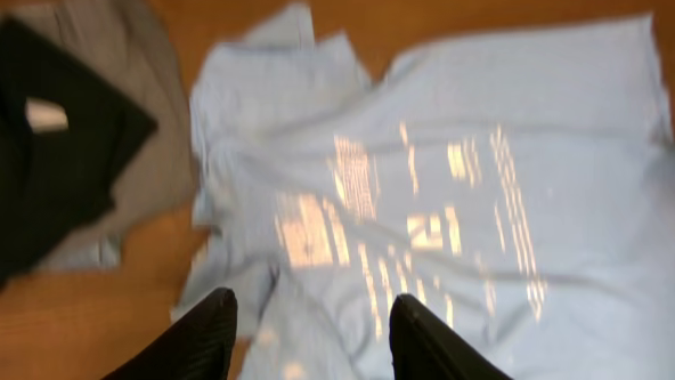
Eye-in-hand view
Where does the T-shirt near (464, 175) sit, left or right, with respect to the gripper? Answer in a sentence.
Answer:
The answer is right.
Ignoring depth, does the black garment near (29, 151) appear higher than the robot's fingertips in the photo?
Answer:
Yes.
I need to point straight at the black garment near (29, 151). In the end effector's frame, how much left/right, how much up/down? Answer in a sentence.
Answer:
The sideways and vertical offset from the gripper's axis to the black garment near (29, 151) is 9.9 inches left and 2.0 inches down.
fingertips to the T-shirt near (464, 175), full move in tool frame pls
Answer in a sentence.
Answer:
The hand-frame displacement from the fingertips to the T-shirt near (464, 175) is 7.4 inches right, 5.3 inches down and 13.9 inches forward.
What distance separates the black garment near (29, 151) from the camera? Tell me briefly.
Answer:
12.6 inches or so.
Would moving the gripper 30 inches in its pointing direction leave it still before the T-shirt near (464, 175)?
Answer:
no
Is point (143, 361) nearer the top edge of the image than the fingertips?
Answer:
No.
